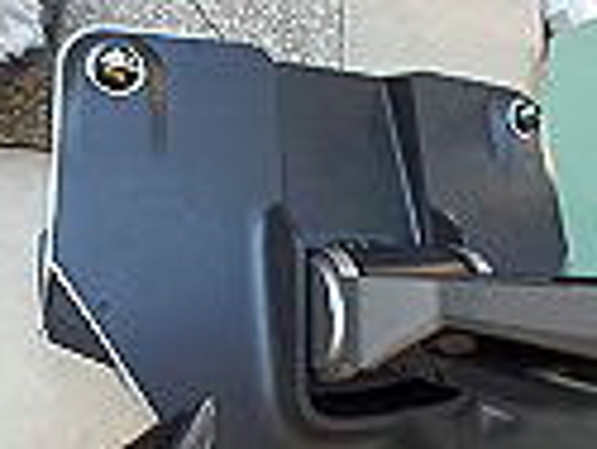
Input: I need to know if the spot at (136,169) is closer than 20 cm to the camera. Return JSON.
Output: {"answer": false}
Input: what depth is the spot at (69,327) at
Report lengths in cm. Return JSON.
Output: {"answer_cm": 39.2}
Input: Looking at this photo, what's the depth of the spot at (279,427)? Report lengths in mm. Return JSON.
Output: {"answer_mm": 399}
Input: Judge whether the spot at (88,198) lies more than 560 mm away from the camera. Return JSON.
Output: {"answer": false}
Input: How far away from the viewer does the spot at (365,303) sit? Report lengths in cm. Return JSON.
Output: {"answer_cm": 34.9}
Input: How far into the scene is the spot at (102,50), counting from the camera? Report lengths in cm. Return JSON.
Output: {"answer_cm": 41.3}
